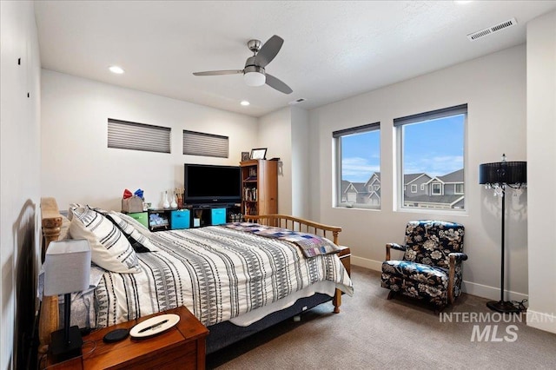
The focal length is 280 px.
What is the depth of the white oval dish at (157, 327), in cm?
146.8
